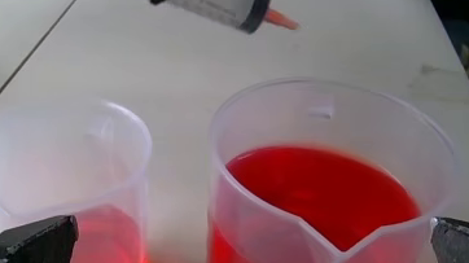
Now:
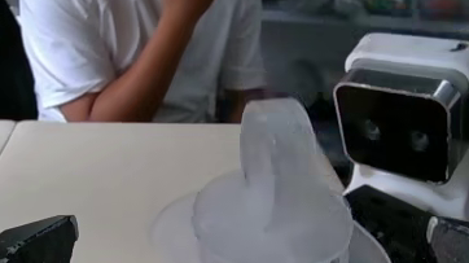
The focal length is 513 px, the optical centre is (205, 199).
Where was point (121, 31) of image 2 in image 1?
out of view
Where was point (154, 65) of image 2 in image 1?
out of view
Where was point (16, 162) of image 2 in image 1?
out of view
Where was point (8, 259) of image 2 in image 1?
on the gripper
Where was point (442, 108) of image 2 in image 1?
out of view
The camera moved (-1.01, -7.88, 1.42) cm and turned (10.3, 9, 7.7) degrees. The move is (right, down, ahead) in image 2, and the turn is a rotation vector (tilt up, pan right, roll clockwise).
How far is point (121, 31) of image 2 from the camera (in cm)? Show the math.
In image 1: out of view, so can't triangulate
Depth by eye ≈ 84.3 cm
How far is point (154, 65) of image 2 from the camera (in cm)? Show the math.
In image 1: out of view, so can't triangulate
Depth by eye ≈ 81.3 cm
